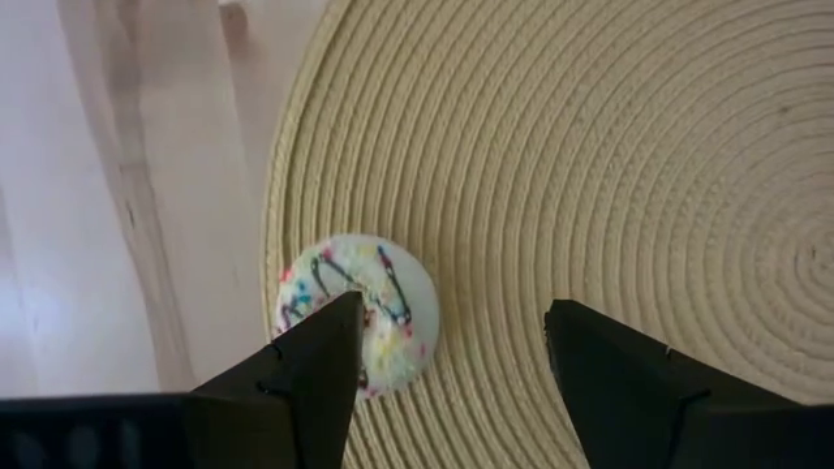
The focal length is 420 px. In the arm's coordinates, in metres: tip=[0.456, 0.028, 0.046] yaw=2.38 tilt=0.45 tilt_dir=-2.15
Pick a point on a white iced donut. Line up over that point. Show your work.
White iced donut: at (355, 262)
Going straight down, the gripper lands at: (459, 305)
Offset right in the image ≈ -0.029 m
Offset up in the image ≈ 0.013 m
Image right, in the arm's axes = (cos(yaw), sin(yaw)) = (cos(2.38), sin(2.38)) = (-0.724, 0.690)
Image up, in the arm's axes = (-sin(yaw), cos(yaw)) = (-0.690, -0.724)
Move = offset right × image right + offset up × image up = -0.029 × (-0.724, 0.690) + 0.013 × (-0.690, -0.724) = (0.012, -0.029) m
New position = tip + move = (0.456, 0.028) + (0.012, -0.029) = (0.468, -0.001) m
Distance to move = √(0.012² + (-0.029)²) = 0.031 m
Lined up before the move (within 0.02 m)? 0.031 ≥ 0.02, so no
